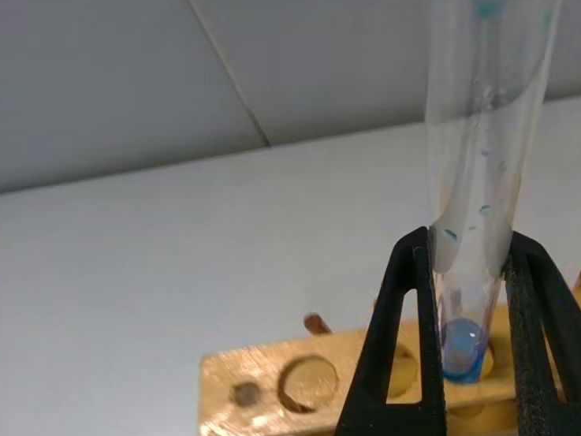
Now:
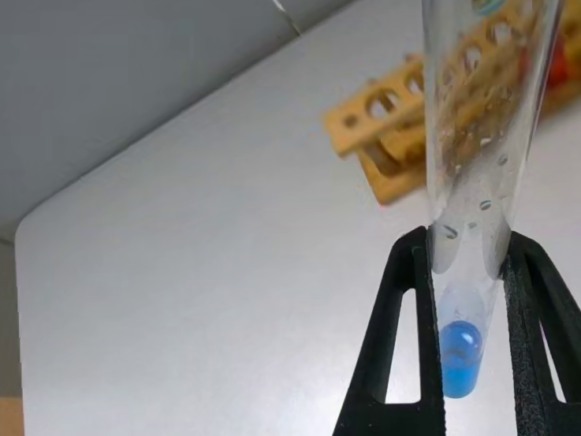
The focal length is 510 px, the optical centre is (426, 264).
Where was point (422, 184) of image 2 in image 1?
out of view
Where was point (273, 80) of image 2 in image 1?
[206, 194]
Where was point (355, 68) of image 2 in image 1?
[318, 229]
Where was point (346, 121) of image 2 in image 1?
[241, 390]
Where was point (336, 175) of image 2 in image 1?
hidden
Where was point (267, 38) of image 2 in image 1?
[222, 136]
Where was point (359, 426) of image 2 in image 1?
on the gripper
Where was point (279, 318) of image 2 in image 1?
out of view
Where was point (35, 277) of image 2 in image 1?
out of view
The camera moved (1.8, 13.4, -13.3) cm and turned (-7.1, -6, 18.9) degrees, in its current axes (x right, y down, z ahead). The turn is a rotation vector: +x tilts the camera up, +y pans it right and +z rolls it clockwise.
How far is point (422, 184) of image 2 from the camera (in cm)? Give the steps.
Same point in image 1: out of view, so can't triangulate
Estimated depth ≈ 40.2 cm
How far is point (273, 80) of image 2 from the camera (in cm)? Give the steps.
Same point in image 1: (206, 194)
Lens distortion: small
Without the rotation = (206, 194) rotated by (7.1, 6, -18.9) degrees = (243, 199)
Disparity in y = 199 − 80 = 119 px
Pixels from centre = 199 − 264 = -65 px
Depth = (focal length × move down − pixels from centre × move ahead) ÷ disparity = (510 × 13.4 − (-65) × (-13.3)) ÷ 119 = (6834 − 864.5) ÷ 119 = 5969.5 ÷ 119 = 50.2 cm
